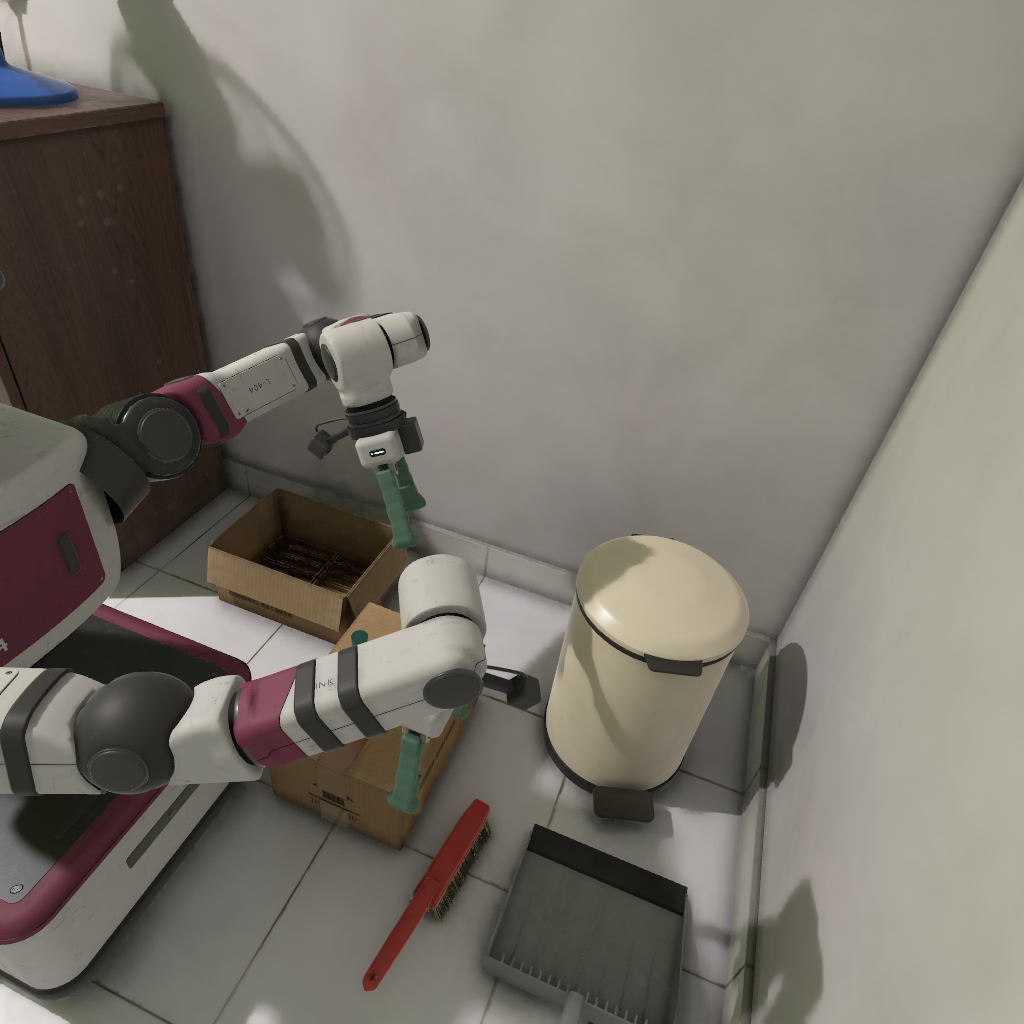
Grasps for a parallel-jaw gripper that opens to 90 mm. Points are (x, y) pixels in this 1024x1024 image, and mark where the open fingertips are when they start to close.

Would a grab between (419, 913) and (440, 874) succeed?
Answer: No

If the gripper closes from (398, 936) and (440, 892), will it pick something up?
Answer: No

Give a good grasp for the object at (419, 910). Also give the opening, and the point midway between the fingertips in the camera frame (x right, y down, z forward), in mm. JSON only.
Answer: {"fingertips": [[412, 882], [447, 905]], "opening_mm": 56, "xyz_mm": [-111, 520, 926]}

